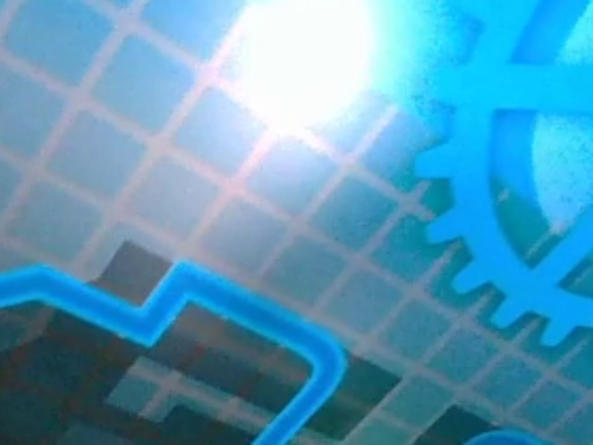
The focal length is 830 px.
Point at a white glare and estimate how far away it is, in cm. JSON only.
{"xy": [303, 62], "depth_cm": 32.3}
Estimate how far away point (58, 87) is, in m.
0.314
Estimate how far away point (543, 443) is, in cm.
49.7
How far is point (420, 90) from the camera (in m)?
0.339
